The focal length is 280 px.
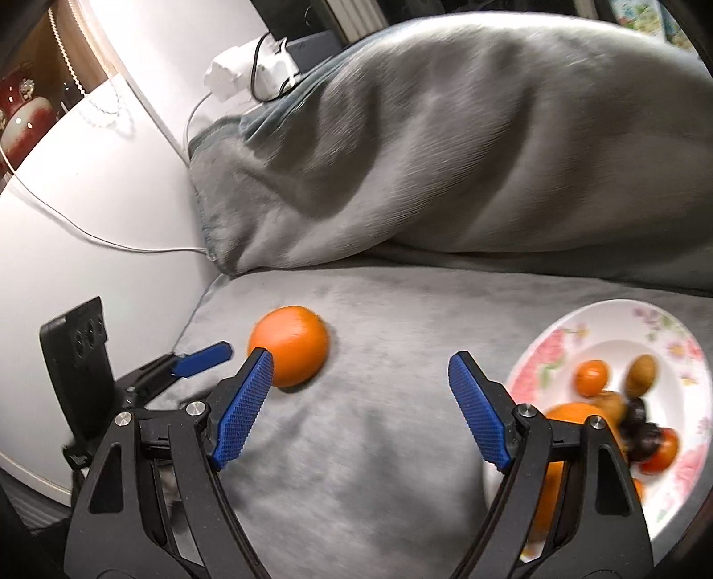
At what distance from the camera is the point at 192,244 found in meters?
0.38

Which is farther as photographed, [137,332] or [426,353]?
[137,332]

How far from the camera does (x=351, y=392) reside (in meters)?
0.21

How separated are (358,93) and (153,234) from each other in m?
0.35

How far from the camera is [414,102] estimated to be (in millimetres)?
148

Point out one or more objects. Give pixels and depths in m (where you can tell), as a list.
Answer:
- cable (94, 238)
- kiwi (641, 374)
- floral plate (553, 343): 0.138 m
- mandarin (591, 377)

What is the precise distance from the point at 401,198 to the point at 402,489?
0.677 feet

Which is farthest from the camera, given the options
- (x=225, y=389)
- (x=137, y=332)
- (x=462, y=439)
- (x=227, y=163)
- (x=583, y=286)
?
(x=137, y=332)

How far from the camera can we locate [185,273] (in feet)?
1.22

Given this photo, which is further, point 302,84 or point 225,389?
point 302,84

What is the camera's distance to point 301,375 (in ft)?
0.69

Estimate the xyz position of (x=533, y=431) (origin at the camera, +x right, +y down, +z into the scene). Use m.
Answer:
(0.051, 0.044, 0.059)

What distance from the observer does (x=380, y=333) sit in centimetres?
23.0

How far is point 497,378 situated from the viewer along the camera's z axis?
0.542 ft

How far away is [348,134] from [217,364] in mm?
221

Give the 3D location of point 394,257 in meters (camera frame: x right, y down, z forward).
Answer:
(0.036, -0.025, 0.277)

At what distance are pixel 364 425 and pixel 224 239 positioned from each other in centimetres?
28.8

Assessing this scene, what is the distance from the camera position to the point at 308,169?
212 millimetres
